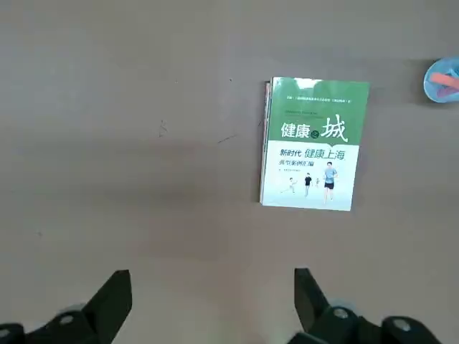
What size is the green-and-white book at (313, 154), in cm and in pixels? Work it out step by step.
Real size ≈ 23.8 cm
Edges: (310, 208), (318, 80)
Size in the image = √((318 - 310)² + (208 - 80)²) = 128 px
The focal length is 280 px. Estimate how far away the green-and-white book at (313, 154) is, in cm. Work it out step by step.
Distance from the camera = focal length × real size / size in the image = 280 × 23.8 / 128 = 52.1 cm
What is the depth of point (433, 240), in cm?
59.9
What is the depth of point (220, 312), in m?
0.63
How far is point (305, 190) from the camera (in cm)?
53.3
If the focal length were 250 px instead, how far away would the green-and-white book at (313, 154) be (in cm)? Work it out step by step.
Distance from the camera = focal length × real size / size in the image = 250 × 23.8 / 128 = 46.5 cm
